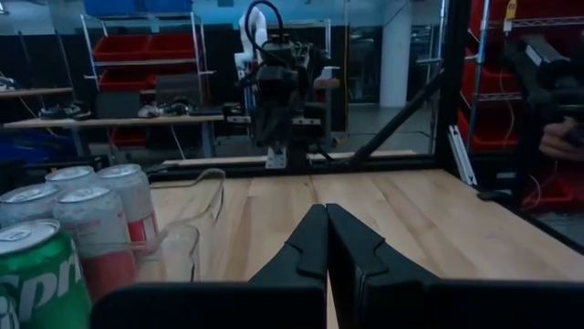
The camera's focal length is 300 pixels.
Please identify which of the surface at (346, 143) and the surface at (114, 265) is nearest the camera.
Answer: the surface at (114, 265)
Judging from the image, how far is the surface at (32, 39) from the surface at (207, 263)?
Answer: around 4.49 metres
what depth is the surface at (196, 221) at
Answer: around 0.52 metres
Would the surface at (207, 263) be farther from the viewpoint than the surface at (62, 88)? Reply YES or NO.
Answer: NO
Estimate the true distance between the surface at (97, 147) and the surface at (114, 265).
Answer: around 3.72 metres
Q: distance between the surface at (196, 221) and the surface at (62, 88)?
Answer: around 4.04 metres
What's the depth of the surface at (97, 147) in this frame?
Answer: around 3.40 metres
